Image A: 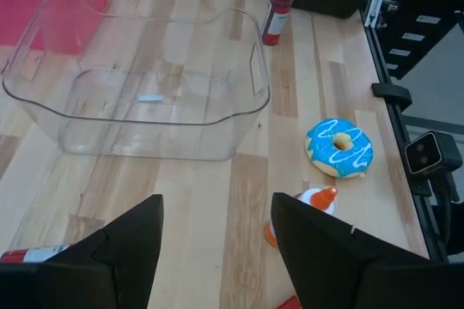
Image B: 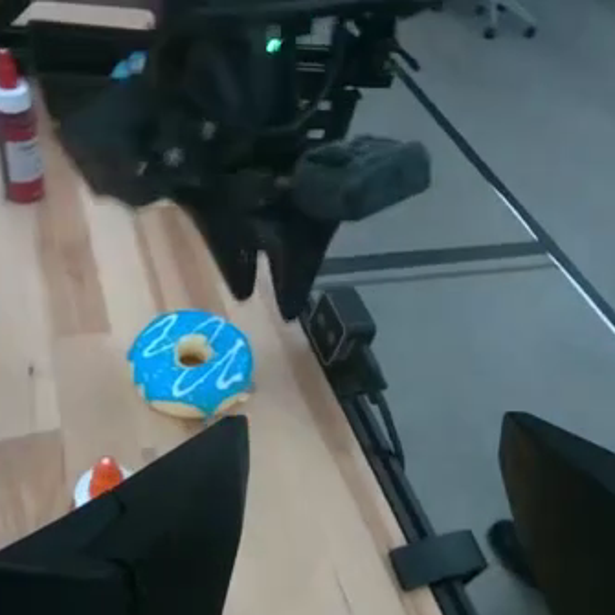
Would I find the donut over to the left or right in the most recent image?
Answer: Left
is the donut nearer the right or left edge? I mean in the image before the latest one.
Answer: Right
